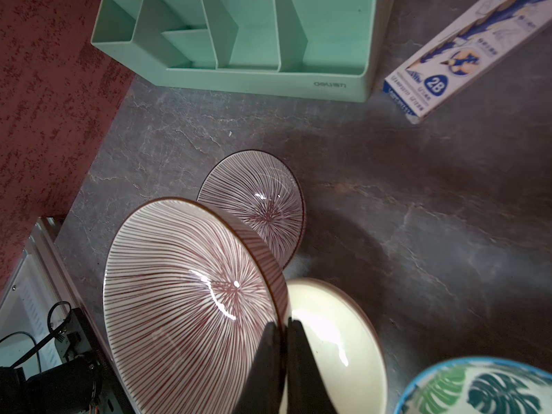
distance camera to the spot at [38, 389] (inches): 11
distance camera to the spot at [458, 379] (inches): 7
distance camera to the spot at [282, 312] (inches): 4
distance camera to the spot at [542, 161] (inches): 7
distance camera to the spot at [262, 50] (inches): 10
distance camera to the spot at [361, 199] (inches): 9
